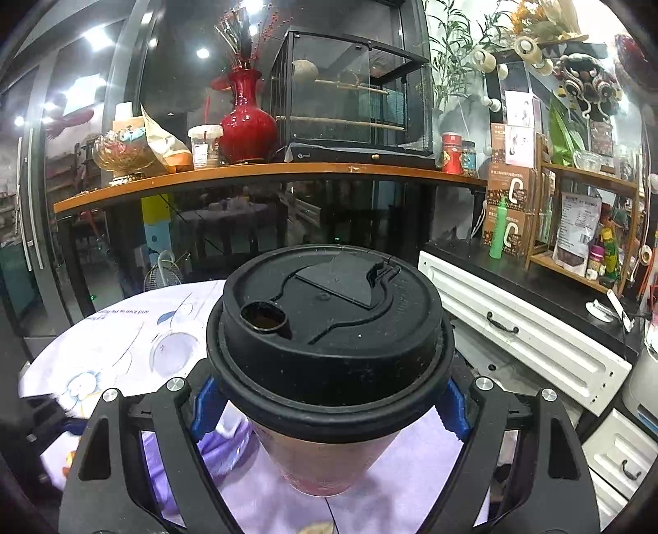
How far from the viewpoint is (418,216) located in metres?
1.315

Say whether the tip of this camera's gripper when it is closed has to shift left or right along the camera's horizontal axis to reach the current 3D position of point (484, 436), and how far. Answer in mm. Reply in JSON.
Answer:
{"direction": "right", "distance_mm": 40}

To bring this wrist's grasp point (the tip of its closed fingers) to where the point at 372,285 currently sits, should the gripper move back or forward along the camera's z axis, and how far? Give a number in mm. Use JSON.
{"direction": "back", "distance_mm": 44}

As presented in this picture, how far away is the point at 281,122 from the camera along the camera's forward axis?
78.1 centimetres

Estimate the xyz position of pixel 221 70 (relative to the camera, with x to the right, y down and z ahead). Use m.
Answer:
(-1.241, -2.250, 2.060)

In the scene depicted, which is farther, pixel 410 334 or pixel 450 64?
pixel 450 64

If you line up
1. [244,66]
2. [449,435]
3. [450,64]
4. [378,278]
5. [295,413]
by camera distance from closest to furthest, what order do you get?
[295,413], [378,278], [449,435], [244,66], [450,64]

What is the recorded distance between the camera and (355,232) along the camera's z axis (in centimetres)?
162.2

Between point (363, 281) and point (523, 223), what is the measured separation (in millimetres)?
886

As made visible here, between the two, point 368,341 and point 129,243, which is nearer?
point 368,341

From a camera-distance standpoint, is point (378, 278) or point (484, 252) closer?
point (378, 278)

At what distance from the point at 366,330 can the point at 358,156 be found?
769 mm

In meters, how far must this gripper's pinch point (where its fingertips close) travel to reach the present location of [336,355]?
0.077

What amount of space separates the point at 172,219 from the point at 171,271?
1.922ft

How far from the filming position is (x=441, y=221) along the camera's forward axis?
4.167 feet

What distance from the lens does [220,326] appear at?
0.251ft

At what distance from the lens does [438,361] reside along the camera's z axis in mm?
68

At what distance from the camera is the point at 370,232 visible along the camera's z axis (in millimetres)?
1607

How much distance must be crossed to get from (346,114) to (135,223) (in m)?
1.074

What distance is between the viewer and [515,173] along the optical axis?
653 mm

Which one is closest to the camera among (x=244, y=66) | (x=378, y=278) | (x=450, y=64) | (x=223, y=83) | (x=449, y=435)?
(x=378, y=278)

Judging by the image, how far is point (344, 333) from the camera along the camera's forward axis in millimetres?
65

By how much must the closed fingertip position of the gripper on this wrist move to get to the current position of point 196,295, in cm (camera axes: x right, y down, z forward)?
(-31.1, 3.4, 40.0)

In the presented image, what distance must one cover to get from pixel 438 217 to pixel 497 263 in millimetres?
694

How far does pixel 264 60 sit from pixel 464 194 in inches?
43.17

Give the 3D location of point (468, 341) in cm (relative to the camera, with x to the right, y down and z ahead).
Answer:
(49.4, 27.1, 77.5)

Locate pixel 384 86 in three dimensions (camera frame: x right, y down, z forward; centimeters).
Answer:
(29.3, -95.6, 107.7)
